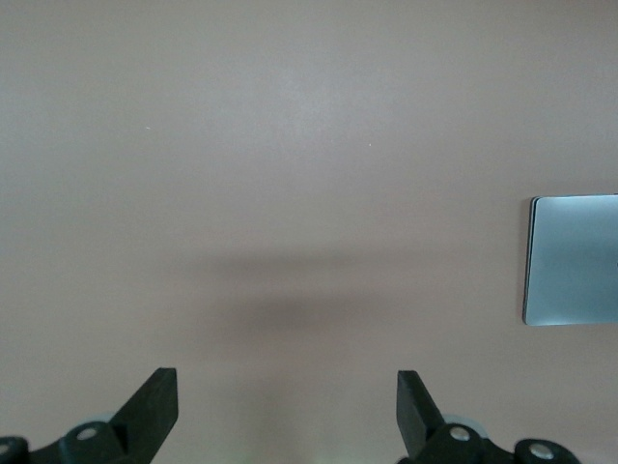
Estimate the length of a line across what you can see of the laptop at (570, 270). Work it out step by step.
Actual size: about 20.8 cm
Edge pixels: (570, 196), (570, 323)
Size in the image = 323 - 196 = 127 px
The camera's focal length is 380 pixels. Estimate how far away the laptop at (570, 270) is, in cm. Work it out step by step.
Depth = focal length * actual size / size in the image = 380 * 20.8 / 127 = 62.2 cm
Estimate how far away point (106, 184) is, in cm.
56.7
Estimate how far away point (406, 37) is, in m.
0.536
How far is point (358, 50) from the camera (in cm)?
53.8
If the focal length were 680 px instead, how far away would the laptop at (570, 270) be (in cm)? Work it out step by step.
Depth = focal length * actual size / size in the image = 680 * 20.8 / 127 = 111.4 cm
